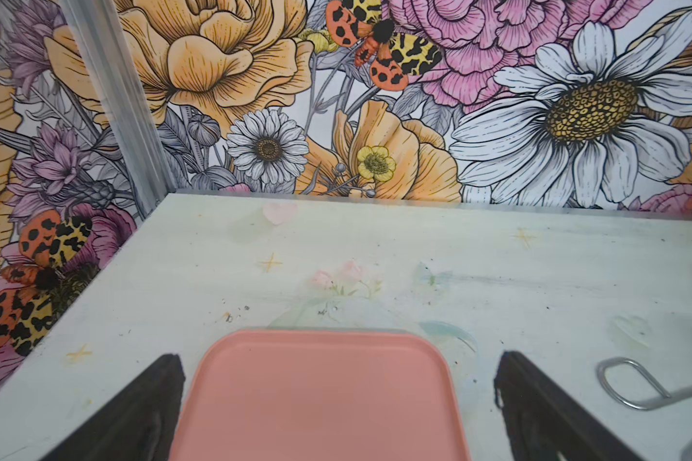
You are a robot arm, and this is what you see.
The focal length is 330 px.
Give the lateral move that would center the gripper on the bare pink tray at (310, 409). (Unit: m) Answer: My estimate is 0.029 metres left.
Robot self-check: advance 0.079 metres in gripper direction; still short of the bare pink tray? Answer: yes
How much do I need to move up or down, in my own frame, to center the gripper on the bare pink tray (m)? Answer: Estimate: 0.195 metres down.
